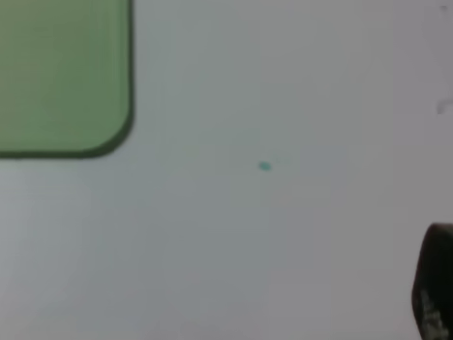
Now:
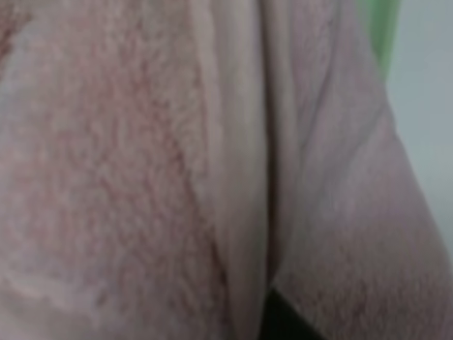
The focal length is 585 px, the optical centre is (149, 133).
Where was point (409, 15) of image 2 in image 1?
out of view
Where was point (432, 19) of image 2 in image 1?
out of view
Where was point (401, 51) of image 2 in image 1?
out of view
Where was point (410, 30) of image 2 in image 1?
out of view
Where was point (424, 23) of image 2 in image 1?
out of view
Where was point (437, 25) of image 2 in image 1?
out of view
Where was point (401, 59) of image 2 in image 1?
out of view
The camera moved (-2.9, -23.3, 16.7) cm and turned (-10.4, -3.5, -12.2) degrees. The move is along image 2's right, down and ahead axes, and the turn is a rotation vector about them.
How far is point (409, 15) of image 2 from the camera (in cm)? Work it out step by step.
In image 1: out of view, so can't triangulate
Depth ~ 24.5 cm
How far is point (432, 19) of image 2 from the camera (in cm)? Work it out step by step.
In image 1: out of view, so can't triangulate
Depth ~ 24.5 cm
